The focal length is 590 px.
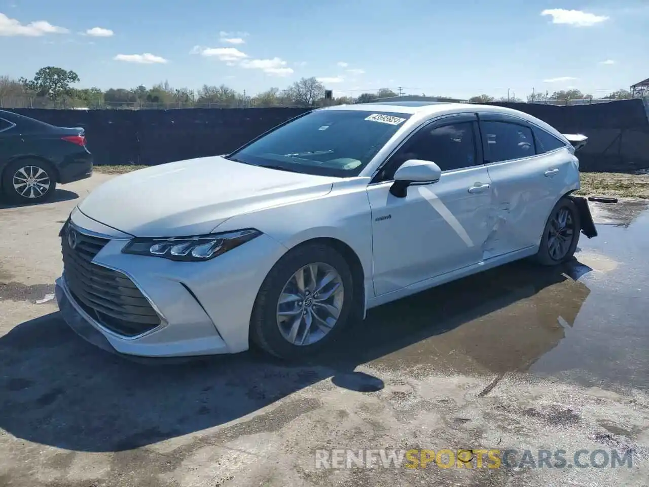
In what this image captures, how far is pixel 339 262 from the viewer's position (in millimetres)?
3840

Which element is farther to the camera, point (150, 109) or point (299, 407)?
point (150, 109)

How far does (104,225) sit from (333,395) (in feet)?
5.59

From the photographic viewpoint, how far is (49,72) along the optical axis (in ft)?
233

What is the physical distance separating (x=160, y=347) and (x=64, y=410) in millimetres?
600

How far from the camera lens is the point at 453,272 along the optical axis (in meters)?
4.71

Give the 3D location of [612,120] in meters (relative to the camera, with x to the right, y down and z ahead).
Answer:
(7.17, -3.05, 14.59)

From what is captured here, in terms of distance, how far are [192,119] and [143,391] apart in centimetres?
1272

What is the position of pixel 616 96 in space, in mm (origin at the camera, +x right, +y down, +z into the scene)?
(16962, -8532, 34094)

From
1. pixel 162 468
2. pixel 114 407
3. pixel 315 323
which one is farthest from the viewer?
pixel 315 323

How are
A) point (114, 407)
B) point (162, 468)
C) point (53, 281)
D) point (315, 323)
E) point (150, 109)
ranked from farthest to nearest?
point (150, 109)
point (53, 281)
point (315, 323)
point (114, 407)
point (162, 468)

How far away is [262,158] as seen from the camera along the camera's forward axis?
465 cm

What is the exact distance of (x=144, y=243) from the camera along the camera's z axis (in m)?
3.32

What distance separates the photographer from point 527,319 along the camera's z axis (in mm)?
4727

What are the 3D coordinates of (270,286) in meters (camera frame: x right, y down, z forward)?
(-0.32, 0.26, 3.49)

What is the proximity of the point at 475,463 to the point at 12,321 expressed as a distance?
136 inches

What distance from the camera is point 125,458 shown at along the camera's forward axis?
2.79 metres

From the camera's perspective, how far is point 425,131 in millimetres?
4496

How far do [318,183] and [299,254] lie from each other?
563 mm

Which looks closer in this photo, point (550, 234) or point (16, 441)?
point (16, 441)

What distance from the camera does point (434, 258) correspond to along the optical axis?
4.47 metres

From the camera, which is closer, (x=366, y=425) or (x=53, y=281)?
(x=366, y=425)

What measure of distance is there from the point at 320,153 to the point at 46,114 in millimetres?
12848
